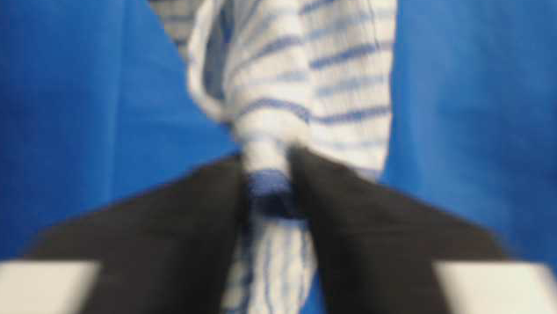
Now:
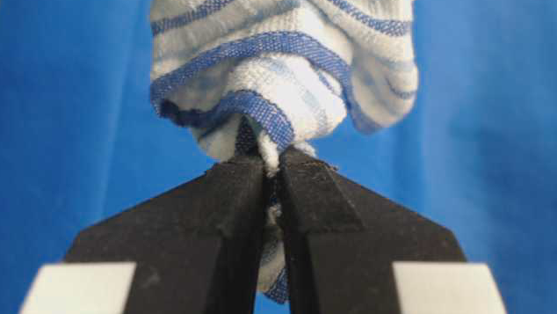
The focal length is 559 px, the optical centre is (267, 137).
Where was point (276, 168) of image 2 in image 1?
moved
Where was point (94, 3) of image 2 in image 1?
[83, 26]
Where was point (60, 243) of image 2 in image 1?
hidden
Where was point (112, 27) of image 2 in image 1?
[102, 48]
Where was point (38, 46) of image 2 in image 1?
[33, 74]
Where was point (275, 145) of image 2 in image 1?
moved
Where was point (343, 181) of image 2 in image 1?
on the gripper
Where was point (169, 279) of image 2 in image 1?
on the gripper
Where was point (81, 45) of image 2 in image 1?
[74, 69]
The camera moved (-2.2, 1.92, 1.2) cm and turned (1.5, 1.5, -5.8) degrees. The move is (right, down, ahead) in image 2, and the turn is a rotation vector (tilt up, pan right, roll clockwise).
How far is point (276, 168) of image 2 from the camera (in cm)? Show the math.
Match in image 1: it moved, so can't triangulate
Depth by eye ~ 14.2 cm
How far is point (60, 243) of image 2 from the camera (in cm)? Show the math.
Match in image 1: hidden, so can't triangulate
Depth by eye ~ 55.5 cm
